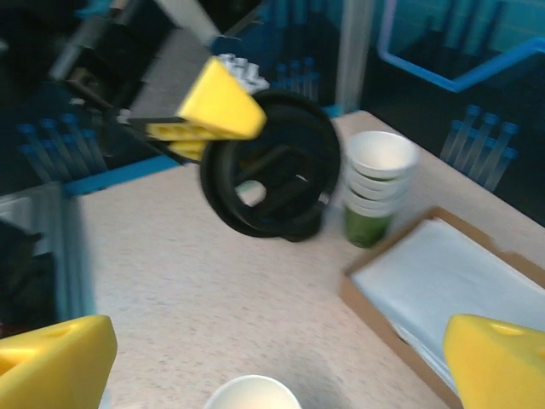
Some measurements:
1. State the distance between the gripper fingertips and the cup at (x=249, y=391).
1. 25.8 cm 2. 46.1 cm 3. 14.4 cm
1. 25.8 cm
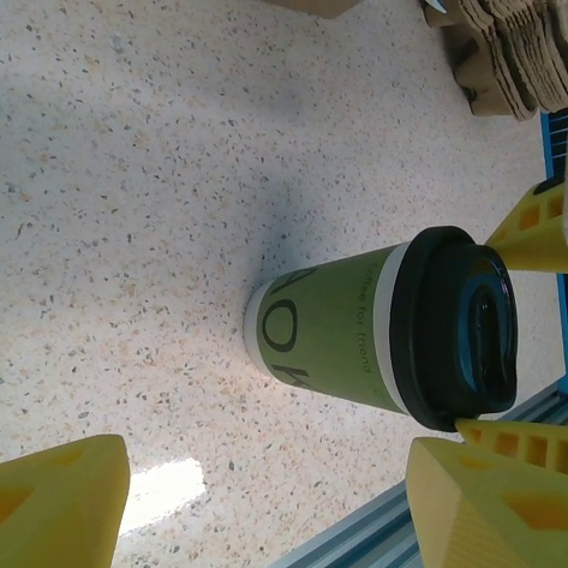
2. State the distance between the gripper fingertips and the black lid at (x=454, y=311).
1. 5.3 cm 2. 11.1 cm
2. 11.1 cm
